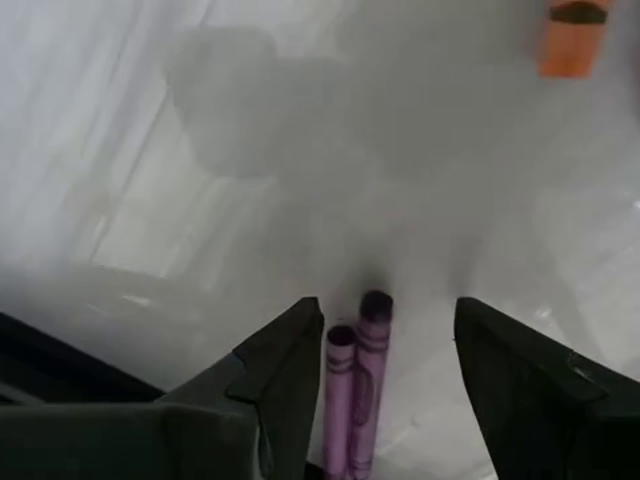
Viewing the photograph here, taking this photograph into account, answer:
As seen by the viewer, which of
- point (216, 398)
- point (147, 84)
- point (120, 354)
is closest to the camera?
point (216, 398)

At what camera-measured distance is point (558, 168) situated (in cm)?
8.0

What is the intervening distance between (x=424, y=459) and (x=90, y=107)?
144 mm

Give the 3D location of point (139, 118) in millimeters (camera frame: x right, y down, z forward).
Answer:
(-35, -24, 87)

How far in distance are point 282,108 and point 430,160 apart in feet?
0.098

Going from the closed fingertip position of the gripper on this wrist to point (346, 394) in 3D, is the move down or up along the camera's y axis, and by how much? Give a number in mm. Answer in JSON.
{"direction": "down", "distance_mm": 22}

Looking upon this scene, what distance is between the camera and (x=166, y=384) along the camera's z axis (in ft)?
0.461

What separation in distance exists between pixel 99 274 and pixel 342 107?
0.255ft

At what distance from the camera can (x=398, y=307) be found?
0.351 feet

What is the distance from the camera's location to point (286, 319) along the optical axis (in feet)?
0.302

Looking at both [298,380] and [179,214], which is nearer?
[298,380]

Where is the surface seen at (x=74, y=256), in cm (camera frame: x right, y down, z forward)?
(-6.2, 0.4, 11.3)

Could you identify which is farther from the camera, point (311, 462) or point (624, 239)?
point (311, 462)

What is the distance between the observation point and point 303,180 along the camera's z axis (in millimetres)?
90

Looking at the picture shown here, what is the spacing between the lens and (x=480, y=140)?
0.079 meters

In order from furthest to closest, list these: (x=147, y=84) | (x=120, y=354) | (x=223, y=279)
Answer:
(x=120, y=354), (x=223, y=279), (x=147, y=84)

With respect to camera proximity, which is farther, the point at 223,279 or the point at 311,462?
the point at 311,462

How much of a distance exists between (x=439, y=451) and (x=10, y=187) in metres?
0.145

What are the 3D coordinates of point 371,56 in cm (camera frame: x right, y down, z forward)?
(0.9, -3.2, 7.4)

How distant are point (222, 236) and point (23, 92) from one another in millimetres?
47

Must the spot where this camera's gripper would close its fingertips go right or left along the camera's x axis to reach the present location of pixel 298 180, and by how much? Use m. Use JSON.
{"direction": "left", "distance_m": 0.022}

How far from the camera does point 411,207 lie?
90 millimetres

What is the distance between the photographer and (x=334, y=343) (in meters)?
0.108

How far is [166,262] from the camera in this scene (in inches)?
4.29

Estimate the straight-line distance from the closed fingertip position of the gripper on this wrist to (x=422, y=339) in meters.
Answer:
0.012

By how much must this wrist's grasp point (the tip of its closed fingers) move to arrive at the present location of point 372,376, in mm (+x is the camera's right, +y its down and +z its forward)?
(-3, 16, 4)

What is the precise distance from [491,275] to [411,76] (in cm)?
4.9
